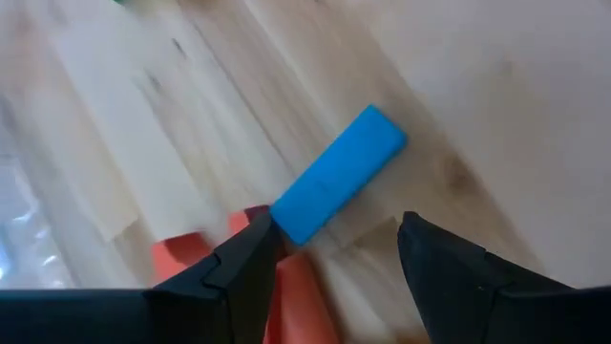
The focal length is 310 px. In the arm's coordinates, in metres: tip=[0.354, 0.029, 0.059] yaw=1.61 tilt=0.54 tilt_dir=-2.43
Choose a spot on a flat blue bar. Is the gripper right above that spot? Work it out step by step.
Flat blue bar: at (340, 174)
Where the gripper would land: (365, 218)
Gap right in the picture ≈ -0.009 m
Gap up in the picture ≈ 0.021 m
Picture right, in the arm's axes = (cos(yaw), sin(yaw)) = (cos(1.61), sin(1.61)) = (-0.039, 0.999)
Picture up, in the arm's axes = (-sin(yaw), cos(yaw)) = (-0.999, -0.039)
Move = gap right × picture right + gap up × picture up = -0.009 × (-0.039, 0.999) + 0.021 × (-0.999, -0.039) = (-0.021, -0.010) m
Target = tip + move = (0.354, 0.029) + (-0.021, -0.010) = (0.333, 0.019) m
Distance to move = √((-0.021)² + (-0.010)²) = 0.023 m
Lined up (within 0.02 m)? 0.023 ≥ 0.02, so no
